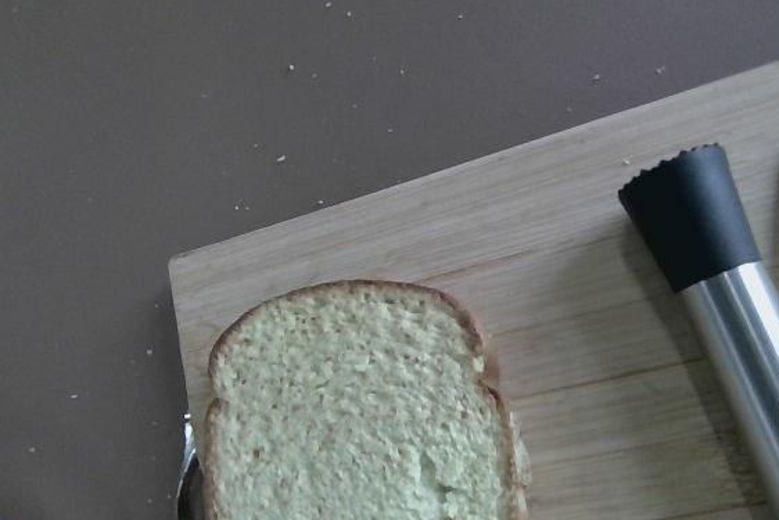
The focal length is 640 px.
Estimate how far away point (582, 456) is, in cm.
21.1
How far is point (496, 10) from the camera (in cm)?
25.4
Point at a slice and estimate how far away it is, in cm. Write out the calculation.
Location: (368, 472)
Opposite edges: (207, 471), (521, 457)
Size in the image = √((521 − 207)² + (471 − 457)²) = 314 px
Actual size ≈ 11.1 cm
Depth = focal length × actual size ÷ size in the image = 640 × 11.1 ÷ 314 = 22.6 cm
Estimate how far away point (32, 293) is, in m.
0.306
